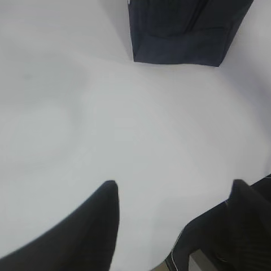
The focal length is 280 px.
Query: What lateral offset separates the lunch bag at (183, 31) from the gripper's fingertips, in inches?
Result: Right: 0.5 in.
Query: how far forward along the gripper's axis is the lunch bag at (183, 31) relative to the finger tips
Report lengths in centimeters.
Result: Approximately 21.5 cm.
